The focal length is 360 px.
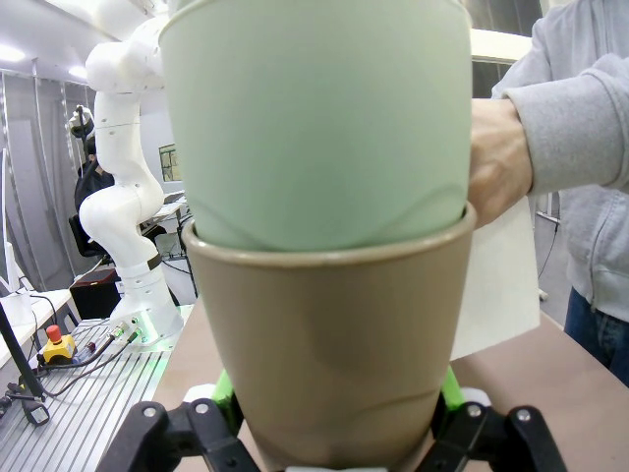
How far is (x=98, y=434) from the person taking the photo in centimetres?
51.6

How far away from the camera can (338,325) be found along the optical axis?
64 millimetres

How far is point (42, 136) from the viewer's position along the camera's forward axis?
10.206ft

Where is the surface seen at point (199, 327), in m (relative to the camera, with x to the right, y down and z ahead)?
(-0.209, 0.144, 0.608)

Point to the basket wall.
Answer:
(500,285)

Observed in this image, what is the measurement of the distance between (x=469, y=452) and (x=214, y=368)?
1.546ft

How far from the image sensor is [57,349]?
0.71 meters

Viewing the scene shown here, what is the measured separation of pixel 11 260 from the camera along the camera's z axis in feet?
2.39

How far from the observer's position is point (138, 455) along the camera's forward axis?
2.70 inches

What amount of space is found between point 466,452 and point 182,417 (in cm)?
7.8

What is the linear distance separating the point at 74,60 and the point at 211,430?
4.76m

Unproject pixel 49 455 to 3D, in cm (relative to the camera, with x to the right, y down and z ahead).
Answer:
(-49.3, 38.5, 44.1)

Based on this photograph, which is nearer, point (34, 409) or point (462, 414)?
point (462, 414)

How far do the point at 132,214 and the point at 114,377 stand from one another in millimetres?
377

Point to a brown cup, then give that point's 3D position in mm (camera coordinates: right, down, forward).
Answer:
(329, 343), at (3, 18, 66)

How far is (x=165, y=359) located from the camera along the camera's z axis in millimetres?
751

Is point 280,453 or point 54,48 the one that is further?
point 54,48

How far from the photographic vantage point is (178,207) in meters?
2.51

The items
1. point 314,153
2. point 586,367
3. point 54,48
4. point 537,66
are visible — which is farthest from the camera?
point 54,48
